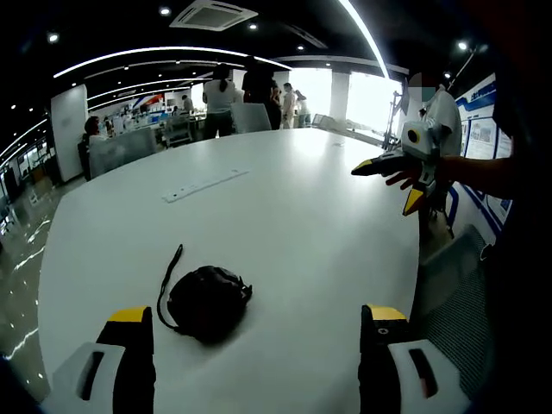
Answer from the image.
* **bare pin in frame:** No
